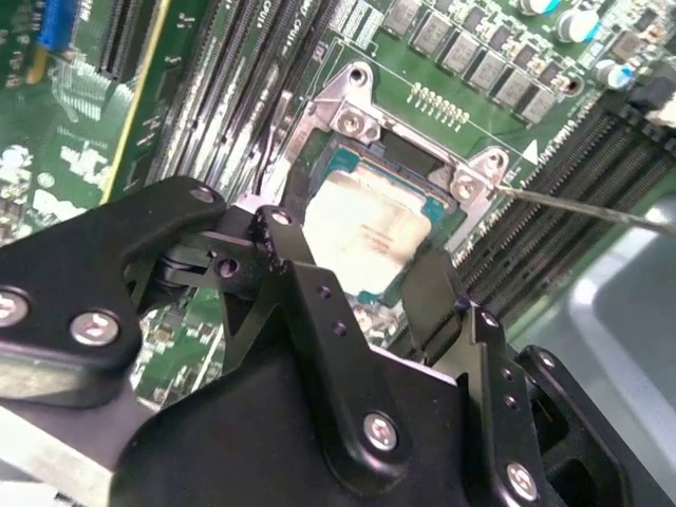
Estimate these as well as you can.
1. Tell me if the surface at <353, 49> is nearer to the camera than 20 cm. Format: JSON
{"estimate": true}
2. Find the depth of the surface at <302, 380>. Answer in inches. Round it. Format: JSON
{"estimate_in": 3}
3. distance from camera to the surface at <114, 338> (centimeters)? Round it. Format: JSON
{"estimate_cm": 6}
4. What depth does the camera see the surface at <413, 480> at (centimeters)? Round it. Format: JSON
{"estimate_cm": 7}
